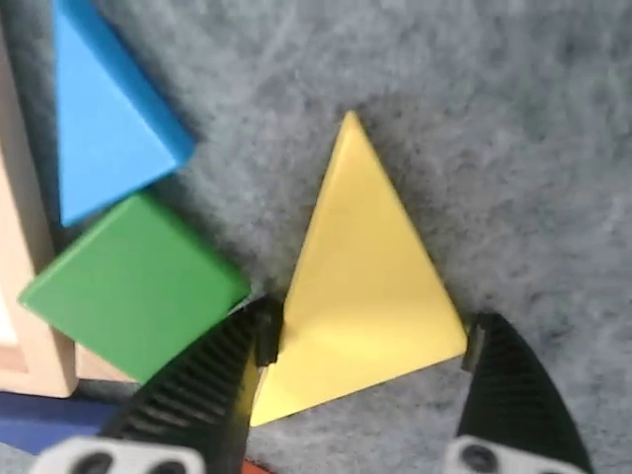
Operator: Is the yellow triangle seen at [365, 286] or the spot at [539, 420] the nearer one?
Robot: The spot at [539, 420].
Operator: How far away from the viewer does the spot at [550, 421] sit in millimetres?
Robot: 81 mm.
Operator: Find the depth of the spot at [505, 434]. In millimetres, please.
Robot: 79 mm.
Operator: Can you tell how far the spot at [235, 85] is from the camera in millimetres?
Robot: 83 mm.
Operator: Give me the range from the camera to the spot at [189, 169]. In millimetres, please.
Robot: 94 mm.
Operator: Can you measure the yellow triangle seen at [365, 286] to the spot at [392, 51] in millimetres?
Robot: 51 mm.
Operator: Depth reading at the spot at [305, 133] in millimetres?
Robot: 87 mm.
